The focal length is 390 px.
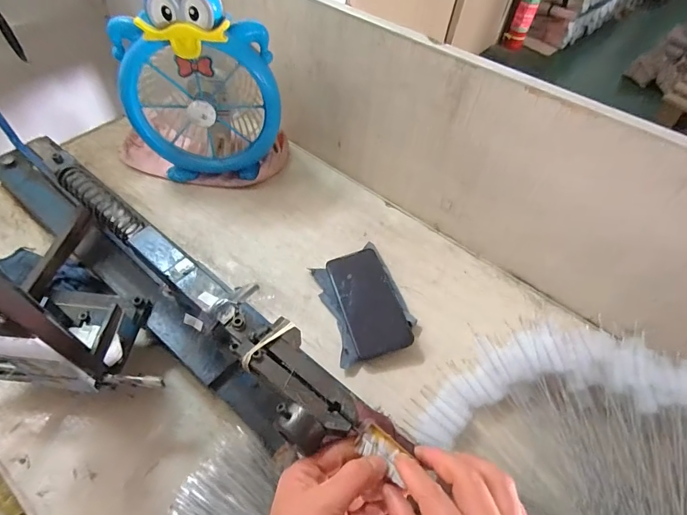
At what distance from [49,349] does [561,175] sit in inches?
22.09

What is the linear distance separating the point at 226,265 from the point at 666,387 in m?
0.588

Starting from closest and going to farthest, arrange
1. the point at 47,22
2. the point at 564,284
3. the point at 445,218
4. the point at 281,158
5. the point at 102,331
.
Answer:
1. the point at 102,331
2. the point at 564,284
3. the point at 445,218
4. the point at 281,158
5. the point at 47,22

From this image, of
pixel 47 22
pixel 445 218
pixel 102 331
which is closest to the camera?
pixel 102 331

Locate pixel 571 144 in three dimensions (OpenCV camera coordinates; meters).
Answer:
(0.259, -0.128, 0.444)

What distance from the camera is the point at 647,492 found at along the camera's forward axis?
16.67 inches

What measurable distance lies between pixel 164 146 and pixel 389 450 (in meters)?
0.573

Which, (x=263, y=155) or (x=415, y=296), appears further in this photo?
(x=263, y=155)

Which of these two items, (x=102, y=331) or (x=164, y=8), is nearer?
(x=102, y=331)

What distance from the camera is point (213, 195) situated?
667mm

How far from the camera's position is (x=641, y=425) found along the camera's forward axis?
1.486 feet

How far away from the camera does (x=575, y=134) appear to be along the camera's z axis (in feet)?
1.422

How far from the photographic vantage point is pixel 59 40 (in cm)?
90.5

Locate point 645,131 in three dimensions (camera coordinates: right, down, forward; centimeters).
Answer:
(30.6, -12.8, 39.7)

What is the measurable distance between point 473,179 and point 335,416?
15.39 inches

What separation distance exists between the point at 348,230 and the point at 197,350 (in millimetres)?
297

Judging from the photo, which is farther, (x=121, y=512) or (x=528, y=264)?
(x=528, y=264)

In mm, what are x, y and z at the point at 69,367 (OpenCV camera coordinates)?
(-246, 99, 351)

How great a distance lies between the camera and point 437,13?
6.226 ft

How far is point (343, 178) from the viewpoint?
717 millimetres

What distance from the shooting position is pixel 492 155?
1.697ft

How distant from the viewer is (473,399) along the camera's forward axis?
0.470m

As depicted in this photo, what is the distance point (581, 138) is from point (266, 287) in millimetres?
436
